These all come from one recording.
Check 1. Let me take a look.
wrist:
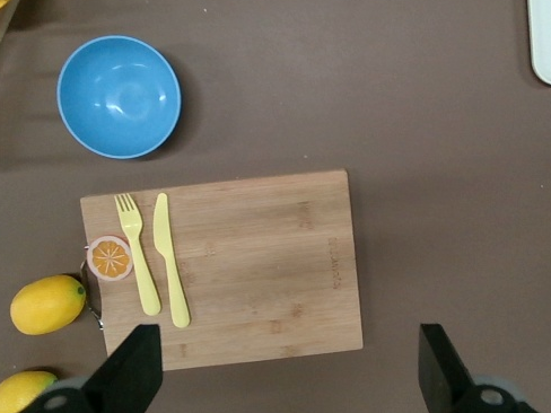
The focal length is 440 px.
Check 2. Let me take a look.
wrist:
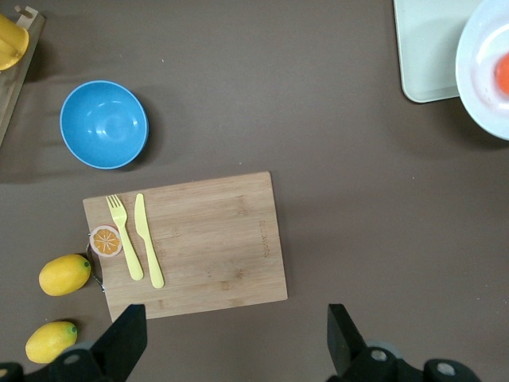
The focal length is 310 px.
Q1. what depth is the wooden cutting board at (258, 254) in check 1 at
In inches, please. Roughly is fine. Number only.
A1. 22

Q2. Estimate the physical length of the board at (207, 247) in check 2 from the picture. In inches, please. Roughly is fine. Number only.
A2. 13

